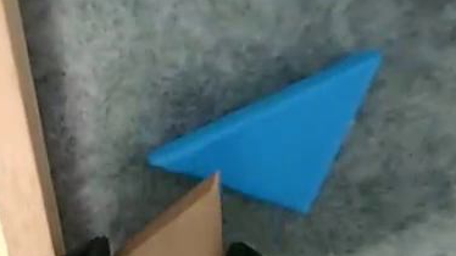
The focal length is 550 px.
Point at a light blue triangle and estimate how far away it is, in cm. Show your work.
Location: (273, 149)
Edges: (261, 100), (310, 205)
Apparent size = √((310 − 261)² + (205 − 100)²) = 116 px
Physical size ≈ 2.4 cm
Distance from the camera = focal length × physical size / apparent size = 550 × 2.4 / 116 = 11.4 cm
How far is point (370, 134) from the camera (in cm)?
11.4
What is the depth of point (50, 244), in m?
0.115
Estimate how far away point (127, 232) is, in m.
0.125
